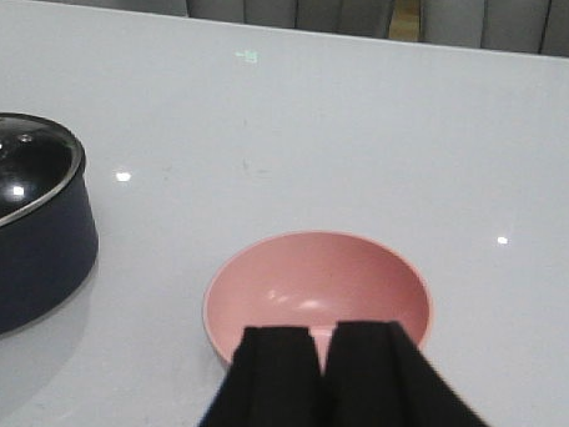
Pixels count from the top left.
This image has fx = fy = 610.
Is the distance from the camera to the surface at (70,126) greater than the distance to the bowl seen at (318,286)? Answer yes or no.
Yes.
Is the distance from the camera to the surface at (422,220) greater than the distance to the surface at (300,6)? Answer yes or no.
No.
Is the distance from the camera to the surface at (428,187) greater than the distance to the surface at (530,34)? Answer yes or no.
No.
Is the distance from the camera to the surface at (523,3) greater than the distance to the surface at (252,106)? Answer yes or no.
Yes.
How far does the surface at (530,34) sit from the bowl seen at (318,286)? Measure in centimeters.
100.9
